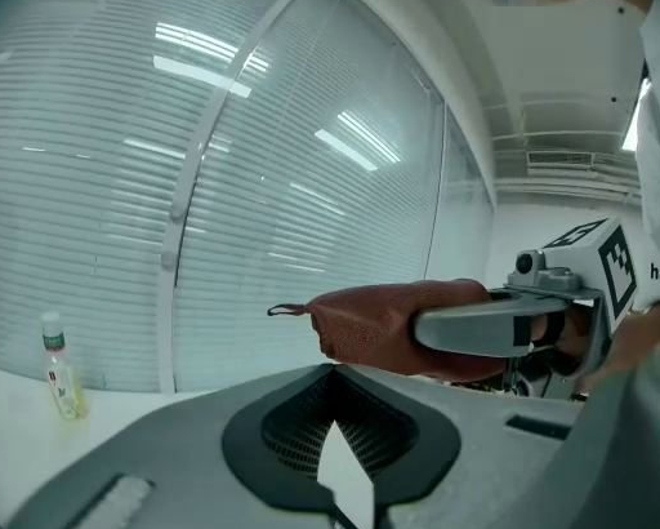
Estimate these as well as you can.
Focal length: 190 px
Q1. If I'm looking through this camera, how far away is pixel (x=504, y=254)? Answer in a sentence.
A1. The camera is 89.7 inches from pixel (x=504, y=254).

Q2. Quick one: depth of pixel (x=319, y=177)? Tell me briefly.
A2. 21.6 inches from the camera.

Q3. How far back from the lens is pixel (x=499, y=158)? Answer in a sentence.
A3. The depth is 87.1 inches.

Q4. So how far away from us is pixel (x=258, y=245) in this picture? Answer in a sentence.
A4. The camera is 18.8 inches from pixel (x=258, y=245).

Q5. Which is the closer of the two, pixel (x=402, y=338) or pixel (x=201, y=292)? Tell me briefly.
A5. Pixel (x=402, y=338).

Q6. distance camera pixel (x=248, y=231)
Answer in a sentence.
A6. I'd estimate 18.0 inches.

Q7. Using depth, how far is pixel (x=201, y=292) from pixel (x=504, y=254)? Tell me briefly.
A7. Estimated: 135.5 inches.

